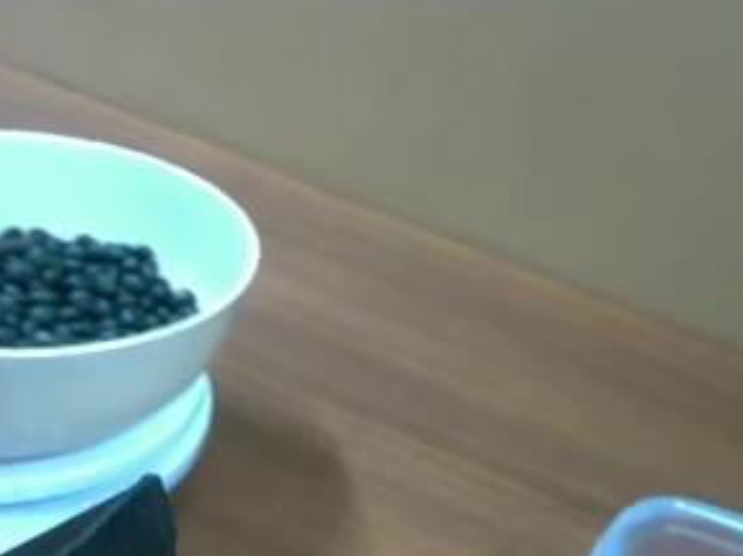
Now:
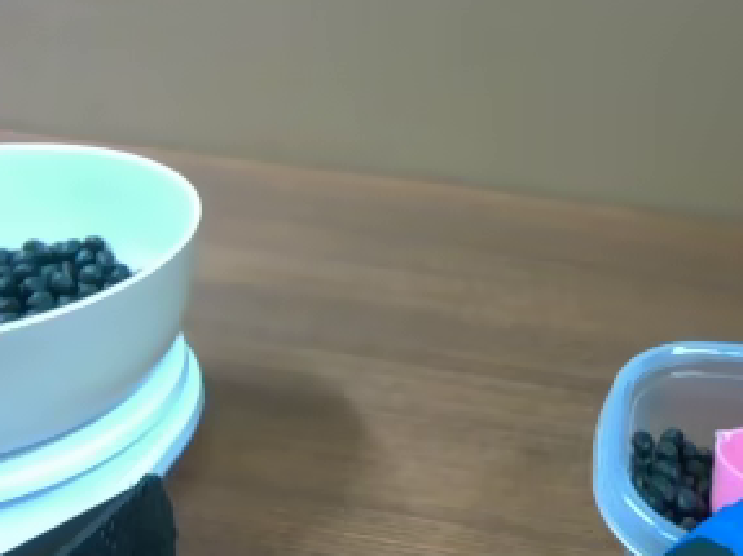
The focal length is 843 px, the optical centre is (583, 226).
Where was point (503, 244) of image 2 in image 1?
[519, 326]
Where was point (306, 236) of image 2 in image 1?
[334, 274]
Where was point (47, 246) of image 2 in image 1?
[98, 245]
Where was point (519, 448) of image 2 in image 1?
[495, 552]
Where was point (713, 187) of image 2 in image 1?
[730, 316]
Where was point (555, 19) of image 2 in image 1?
[620, 122]
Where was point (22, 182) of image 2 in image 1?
[91, 179]
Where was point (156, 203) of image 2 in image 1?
[214, 233]
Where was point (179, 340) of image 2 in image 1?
[203, 376]
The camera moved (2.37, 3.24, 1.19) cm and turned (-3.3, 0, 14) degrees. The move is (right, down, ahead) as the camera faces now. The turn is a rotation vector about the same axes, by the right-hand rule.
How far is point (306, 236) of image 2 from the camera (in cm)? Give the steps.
Match in image 1: (334, 274)
Lens distortion: small
Corrected for the turn = (334, 274) rotated by (3.3, 0, -14) degrees = (348, 284)
Shift in y = 284 − 236 = 48 px
Pixels from centre = 284 − 226 = 58 px
Depth = (focal length × move down − pixels from centre × move ahead) / shift = (843 × 3.24 − 58 × 1.19) / 48 = (2731.32 − 69.02) / 48 = 2662.3 / 48 = 55.5 cm
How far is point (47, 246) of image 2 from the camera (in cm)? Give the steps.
Match in image 1: (98, 245)
Lens distortion: small
Corrected for the turn = (98, 245) rotated by (3.3, 0, -14) degrees = (113, 313)
Shift in y = 313 − 246 = 67 px
Pixels from centre = 313 − 226 = 87 px
Depth = (focal length × move down − pixels from centre × move ahead) / shift = (843 × 3.24 − 87 × 1.19) / 67 = (2731.32 − 103.53) / 67 = 2627.79 / 67 = 39.2 cm
